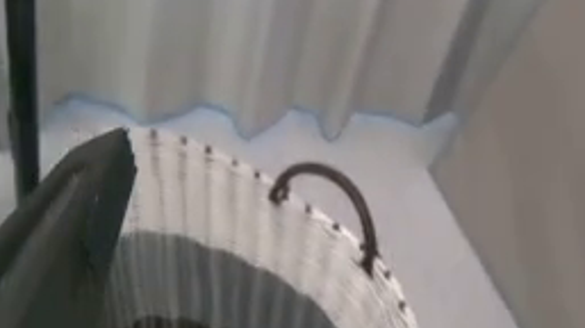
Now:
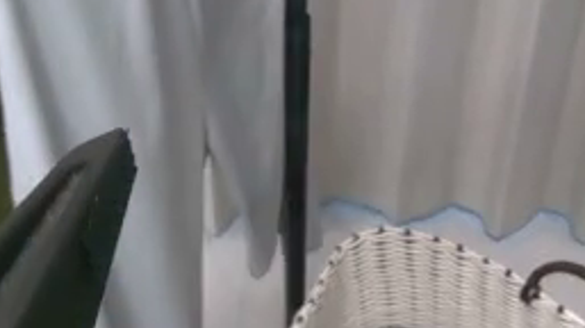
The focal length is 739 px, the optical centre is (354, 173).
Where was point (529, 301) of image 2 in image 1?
[278, 202]
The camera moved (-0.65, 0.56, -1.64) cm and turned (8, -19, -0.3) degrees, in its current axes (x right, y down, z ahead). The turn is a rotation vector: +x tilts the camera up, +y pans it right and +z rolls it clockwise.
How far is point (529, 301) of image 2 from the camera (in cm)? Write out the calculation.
In image 1: (278, 202)
Lens distortion: small
Corrected for the turn = (278, 202) rotated by (-8, 19, 0.3) degrees = (527, 310)
Parallax in y = 310 - 301 = 9 px, too small to triangulate
Estimated depth: about 81.7 cm
